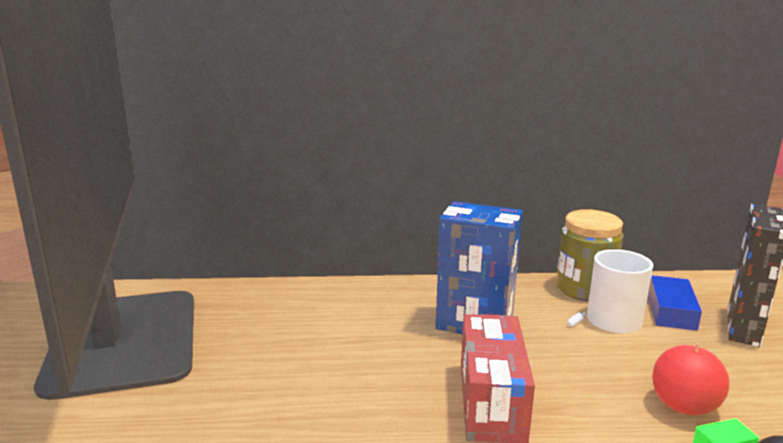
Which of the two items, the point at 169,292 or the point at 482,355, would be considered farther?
the point at 169,292

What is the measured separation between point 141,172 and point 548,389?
0.827 metres

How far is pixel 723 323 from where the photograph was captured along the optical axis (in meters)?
0.879

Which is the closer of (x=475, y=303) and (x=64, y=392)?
(x=64, y=392)

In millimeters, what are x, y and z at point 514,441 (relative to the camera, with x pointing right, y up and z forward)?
(124, -222, 651)

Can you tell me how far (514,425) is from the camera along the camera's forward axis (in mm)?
644

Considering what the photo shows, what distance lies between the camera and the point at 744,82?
1.185 metres

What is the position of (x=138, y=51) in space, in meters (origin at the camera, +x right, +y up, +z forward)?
(-0.433, 0.292, 1.105)

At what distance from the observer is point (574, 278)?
924 mm

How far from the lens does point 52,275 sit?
1.648 feet

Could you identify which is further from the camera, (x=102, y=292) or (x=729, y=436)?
(x=102, y=292)

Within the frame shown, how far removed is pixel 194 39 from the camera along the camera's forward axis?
43.44 inches

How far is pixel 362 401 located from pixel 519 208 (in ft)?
2.121

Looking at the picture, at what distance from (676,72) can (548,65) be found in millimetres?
238

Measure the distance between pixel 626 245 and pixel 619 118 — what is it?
0.262 meters

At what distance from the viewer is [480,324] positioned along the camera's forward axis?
2.397ft

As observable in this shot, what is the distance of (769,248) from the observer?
780 millimetres
